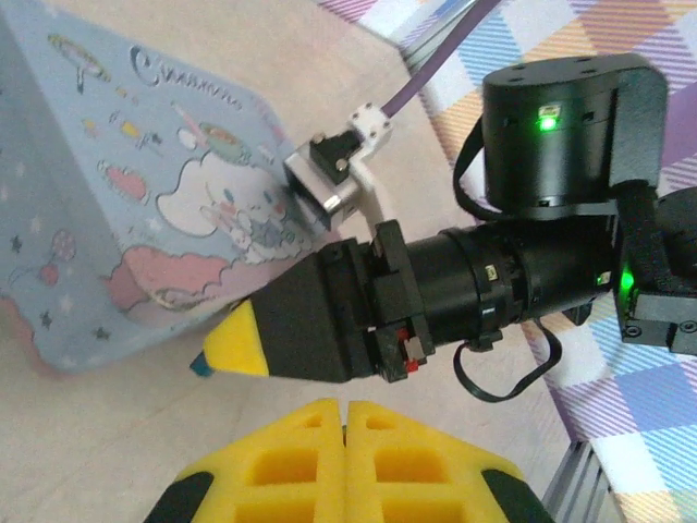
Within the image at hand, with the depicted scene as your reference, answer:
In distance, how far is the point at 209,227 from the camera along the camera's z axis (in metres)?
0.178

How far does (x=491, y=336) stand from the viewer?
0.684ft

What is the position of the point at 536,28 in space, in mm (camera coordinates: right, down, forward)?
(313, -378, 683)

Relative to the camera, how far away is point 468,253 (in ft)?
0.656

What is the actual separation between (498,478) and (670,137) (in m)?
0.717

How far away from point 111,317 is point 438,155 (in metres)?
0.627

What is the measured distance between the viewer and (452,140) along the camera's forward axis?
78.7cm

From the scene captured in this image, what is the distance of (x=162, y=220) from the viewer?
6.21 inches

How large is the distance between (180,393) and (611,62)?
26.9 cm

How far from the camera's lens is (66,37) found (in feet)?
0.530

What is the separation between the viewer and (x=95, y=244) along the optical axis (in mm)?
140

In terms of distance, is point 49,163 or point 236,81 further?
point 236,81

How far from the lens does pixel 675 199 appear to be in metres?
0.212

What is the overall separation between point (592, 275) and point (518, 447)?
390 millimetres

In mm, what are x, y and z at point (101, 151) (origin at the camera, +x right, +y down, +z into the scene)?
(-85, -39, 151)

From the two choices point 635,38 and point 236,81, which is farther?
point 635,38

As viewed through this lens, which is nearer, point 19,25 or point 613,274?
point 19,25
